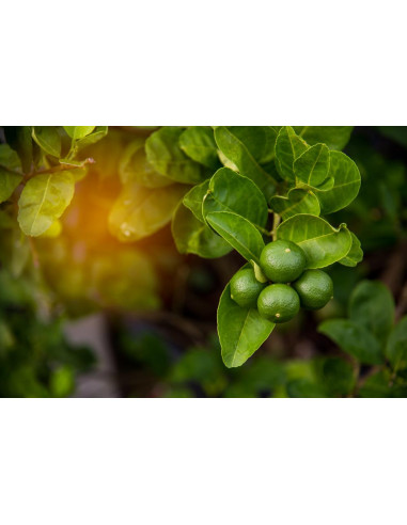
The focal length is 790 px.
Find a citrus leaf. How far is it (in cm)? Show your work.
Pixel: (239, 330)
Edge pixels: (229, 284), (245, 361)
Size in the image = √((245 - 229)² + (361 - 284)²) = 79 px
True size ≈ 7.3 cm
Depth = focal length · true size / size in the image = 790 · 7.3 / 79 = 73.0 cm
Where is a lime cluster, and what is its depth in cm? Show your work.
Pixel: (282, 284)
Edge pixels: (231, 286), (331, 281)
Size in the image = √((331 - 231)² + (286 - 281)²) = 100 px
True size ≈ 9.0 cm
Depth = focal length · true size / size in the image = 790 · 9.0 / 100 = 71.1 cm
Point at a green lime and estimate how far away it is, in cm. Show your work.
Pixel: (282, 261)
Edge pixels: (260, 257), (304, 265)
Size in the image = √((304 - 260)² + (265 - 257)²) = 45 px
True size ≈ 4.0 cm
Depth = focal length · true size / size in the image = 790 · 4.0 / 45 = 70.2 cm
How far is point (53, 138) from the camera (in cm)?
80.5
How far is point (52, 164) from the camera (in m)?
0.815
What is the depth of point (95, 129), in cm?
81.7
